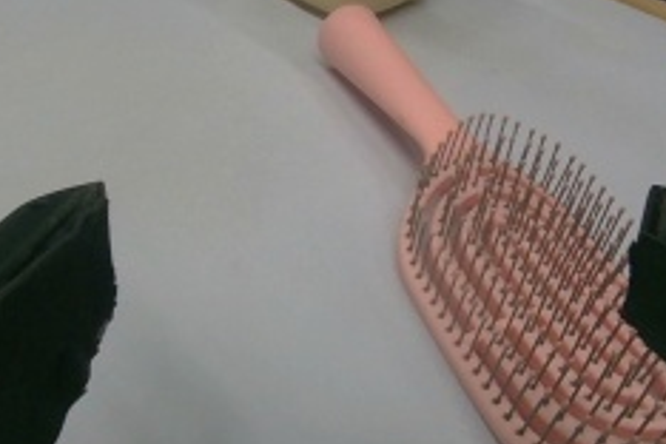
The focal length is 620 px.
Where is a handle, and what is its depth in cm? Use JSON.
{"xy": [360, 49], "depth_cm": 26.5}
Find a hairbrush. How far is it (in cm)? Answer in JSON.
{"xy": [513, 231], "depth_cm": 19.7}
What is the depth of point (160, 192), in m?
0.216
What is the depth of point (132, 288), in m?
0.183
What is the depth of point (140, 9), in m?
0.323
